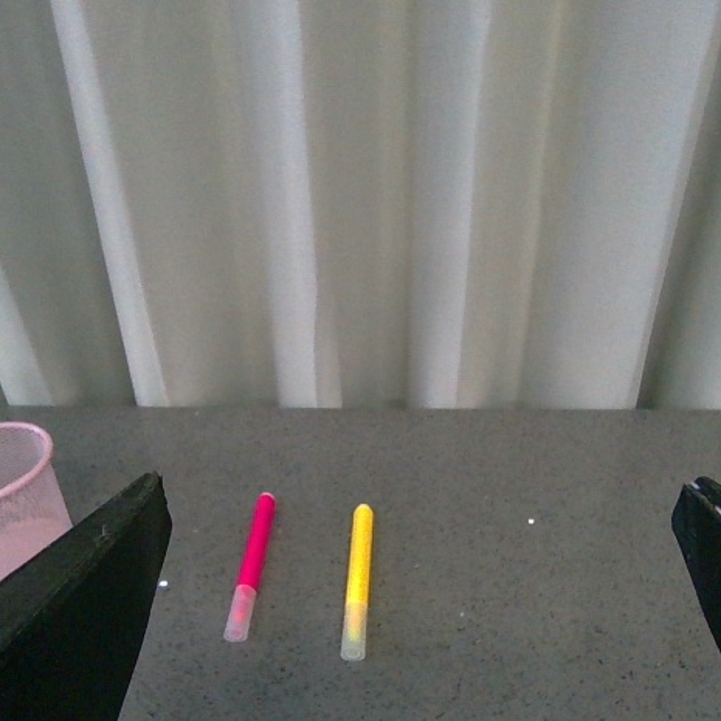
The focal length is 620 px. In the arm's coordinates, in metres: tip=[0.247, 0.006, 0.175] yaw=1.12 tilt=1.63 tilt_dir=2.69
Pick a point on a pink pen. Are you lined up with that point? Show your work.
Pink pen: at (242, 605)
Where the gripper would land if lowered vertically: below the image
Error right in the image ≈ -0.100 m
Error up in the image ≈ 0.223 m
Image right, in the arm's axes = (cos(yaw), sin(yaw)) = (cos(1.12), sin(1.12)) = (0.436, 0.900)
Image up, in the arm's axes = (-sin(yaw), cos(yaw)) = (-0.900, 0.436)
Move = error right · image right + error up · image up = -0.100 · (0.436, 0.900) + 0.223 · (-0.900, 0.436) = (-0.244, 0.007) m
New position = tip + move = (0.247, 0.006) + (-0.244, 0.007) = (0.003, 0.013) m
Length of the move = √((-0.244)² + 0.007²) = 0.244 m
Lined up (within 0.02 m)? 0.244 ≥ 0.02, so no
